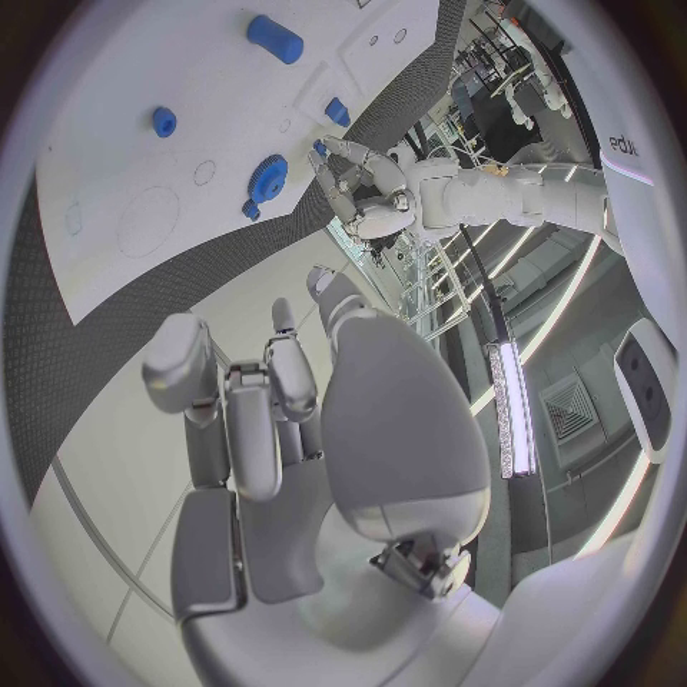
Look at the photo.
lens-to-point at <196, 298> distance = 29.1 centimeters
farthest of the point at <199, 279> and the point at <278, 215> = The point at <278, 215>
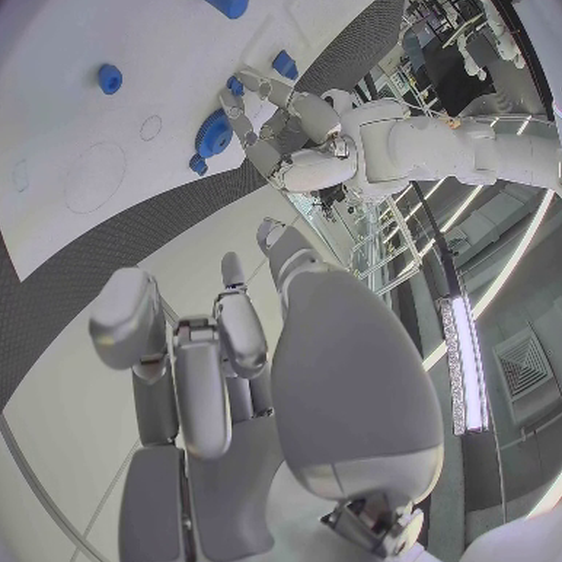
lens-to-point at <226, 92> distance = 18.9 centimeters
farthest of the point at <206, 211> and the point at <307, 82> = The point at <206, 211>
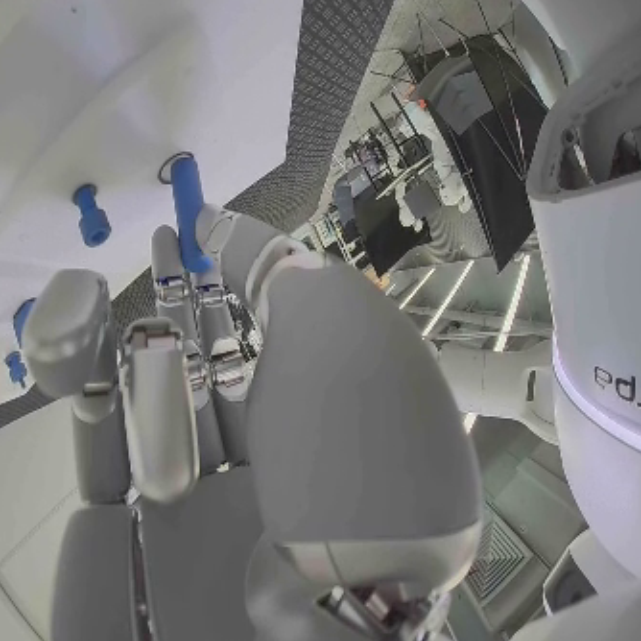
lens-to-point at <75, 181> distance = 6.9 centimeters
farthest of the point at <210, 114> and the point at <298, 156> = The point at <298, 156>
